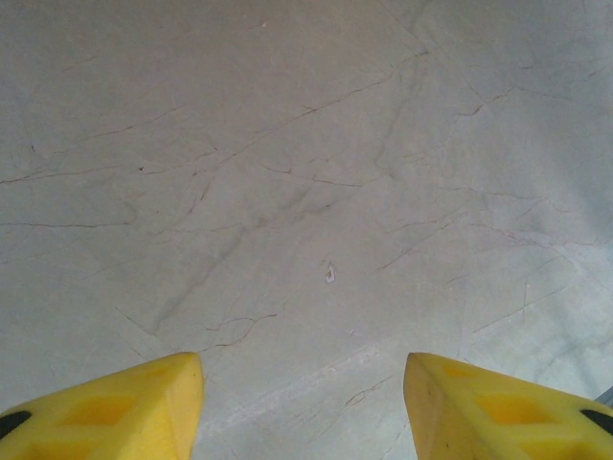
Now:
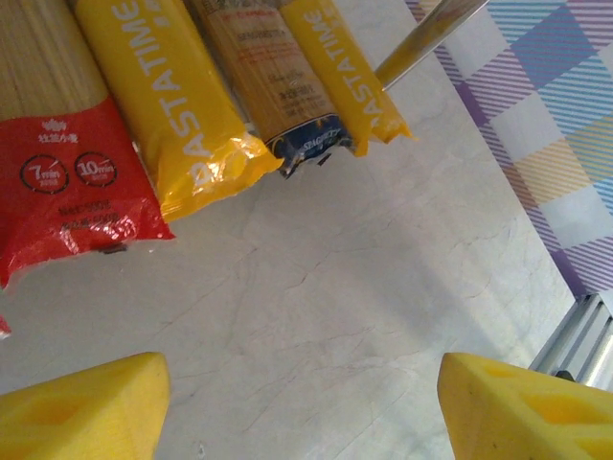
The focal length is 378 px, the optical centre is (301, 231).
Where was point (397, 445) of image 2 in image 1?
[545, 342]
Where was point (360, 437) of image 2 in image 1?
[507, 319]
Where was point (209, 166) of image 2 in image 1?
out of view
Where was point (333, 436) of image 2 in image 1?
[478, 308]
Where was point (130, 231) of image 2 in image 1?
out of view
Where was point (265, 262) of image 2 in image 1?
[436, 72]
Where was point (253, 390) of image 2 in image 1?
[398, 224]
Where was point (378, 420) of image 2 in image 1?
[531, 307]
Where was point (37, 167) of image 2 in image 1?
out of view
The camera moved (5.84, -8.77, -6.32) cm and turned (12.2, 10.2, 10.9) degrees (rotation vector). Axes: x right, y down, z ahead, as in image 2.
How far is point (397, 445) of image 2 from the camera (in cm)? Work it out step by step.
Match in image 1: (545, 342)
Lens distortion: small
Corrected for the turn = (545, 342) rotated by (-12.2, -10.2, -10.9) degrees = (495, 377)
Parallax in x = 495 - 397 = 98 px
Pixels from centre = 495 - 301 = 194 px
Depth = (focal length * move right - pixels from centre * move ahead) / parallax = (378 * 5.84 - 194 * (-6.32)) / 98 = (2207.52 - (-1226.08)) / 98 = 3433.6 / 98 = 35.0 cm
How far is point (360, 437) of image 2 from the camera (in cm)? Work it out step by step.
Match in image 1: (507, 319)
Lens distortion: small
Corrected for the turn = (507, 319) rotated by (-12.2, -10.2, -10.9) degrees = (456, 363)
Parallax in x = 456 - 360 = 96 px
Pixels from centre = 456 - 301 = 155 px
Depth = (focal length * move right - pixels from centre * move ahead) / parallax = (378 * 5.84 - 155 * (-6.32)) / 96 = (2207.52 - (-979.6)) / 96 = 3187.12 / 96 = 33.2 cm
